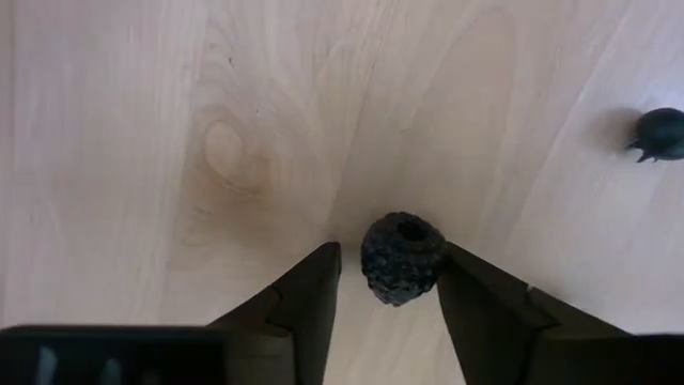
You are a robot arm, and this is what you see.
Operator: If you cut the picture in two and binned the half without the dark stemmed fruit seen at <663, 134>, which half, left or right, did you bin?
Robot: left
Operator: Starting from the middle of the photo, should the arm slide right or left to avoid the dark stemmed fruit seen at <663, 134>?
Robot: left
